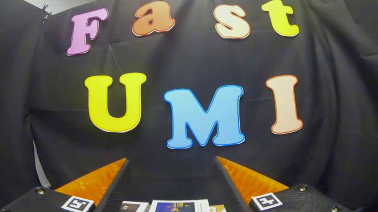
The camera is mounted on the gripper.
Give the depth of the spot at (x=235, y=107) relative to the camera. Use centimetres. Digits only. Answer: 75.9
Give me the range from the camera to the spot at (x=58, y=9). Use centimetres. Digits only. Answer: 116.3
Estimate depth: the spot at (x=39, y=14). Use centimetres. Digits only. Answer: 79.6
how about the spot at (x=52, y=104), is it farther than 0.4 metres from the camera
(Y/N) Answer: Y.
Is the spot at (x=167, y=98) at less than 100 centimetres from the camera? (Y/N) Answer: Y.
